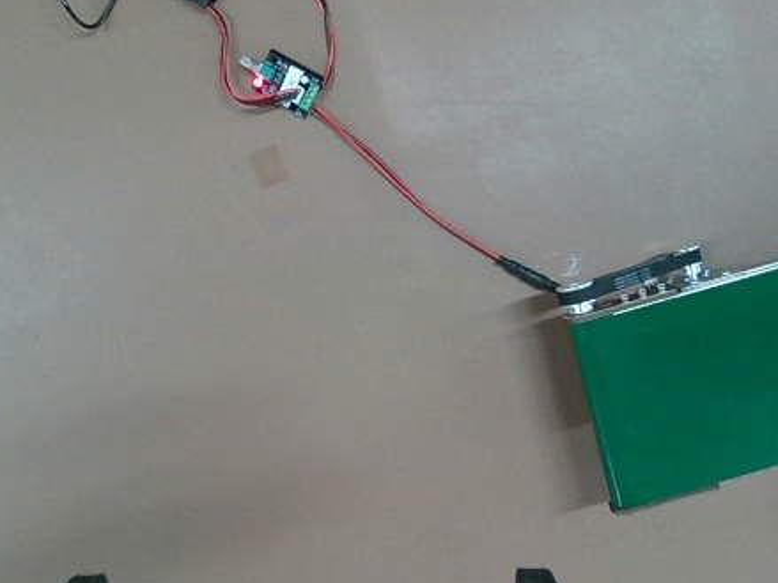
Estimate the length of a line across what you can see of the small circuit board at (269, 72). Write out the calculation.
True size: about 6.5 cm
Edges: (243, 58), (316, 99)
Apparent size = sqrt((316 - 243)^2 + (99 - 58)^2) = 84 px
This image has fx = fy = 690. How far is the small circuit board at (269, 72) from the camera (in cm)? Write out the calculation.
Depth = focal length * true size / apparent size = 690 * 6.5 / 84 = 53.4 cm
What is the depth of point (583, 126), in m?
0.550
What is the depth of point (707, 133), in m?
0.552
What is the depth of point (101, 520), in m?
0.582
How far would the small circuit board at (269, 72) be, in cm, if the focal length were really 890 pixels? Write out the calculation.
Depth = focal length * true size / apparent size = 890 * 6.5 / 84 = 68.9 cm
